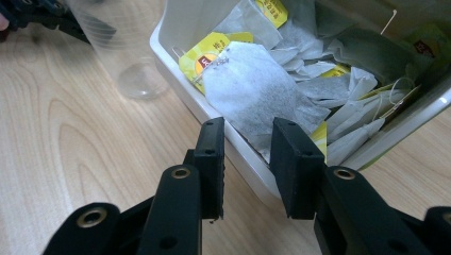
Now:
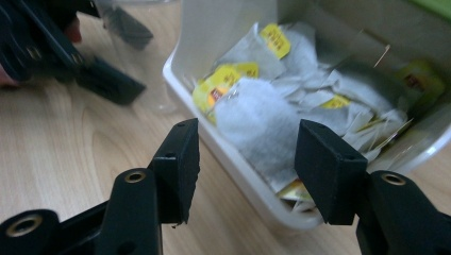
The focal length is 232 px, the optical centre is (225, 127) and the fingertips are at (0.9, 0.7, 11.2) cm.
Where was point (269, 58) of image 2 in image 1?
[265, 26]
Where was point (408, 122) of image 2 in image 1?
[415, 89]
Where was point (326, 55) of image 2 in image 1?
[326, 25]
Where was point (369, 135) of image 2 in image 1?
[373, 103]
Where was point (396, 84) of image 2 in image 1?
[403, 51]
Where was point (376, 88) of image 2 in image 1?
[381, 56]
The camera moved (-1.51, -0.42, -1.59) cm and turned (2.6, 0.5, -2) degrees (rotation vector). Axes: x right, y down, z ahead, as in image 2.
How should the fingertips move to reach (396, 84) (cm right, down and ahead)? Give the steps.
In image 1: (403, 51)
Lens distortion: small, but the shift is too small to rely on once the turn is undone
Estimated depth ≈ 16.6 cm
Right of the camera ≈ 12.4 cm
Down from the camera ≈ -3.1 cm
From the fingertips = (right, down, depth) - fingertips = (12.4, -3.1, 16.6) - (0.9, 0.7, 11.2) = (11.5, -3.8, 5.4) cm
Would the fingertips close on that exact spot? no
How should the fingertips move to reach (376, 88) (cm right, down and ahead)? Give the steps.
In image 1: (381, 56)
Lens distortion: too large to triangulate
Estimated depth ≈ 16.0 cm
Right of the camera = (x - centre x) * depth / focal length = (376 - 225) * 16.0 / 232 = 10.4 cm
Down from the camera = (y - centre y) * depth / focal length = (88 - 127) * 16.0 / 232 = -2.7 cm
From the fingertips = (right, down, depth) - fingertips = (10.4, -2.7, 16.0) - (0.9, 0.7, 11.2) = (9.5, -3.4, 4.8) cm
Would the fingertips close on that exact spot? no
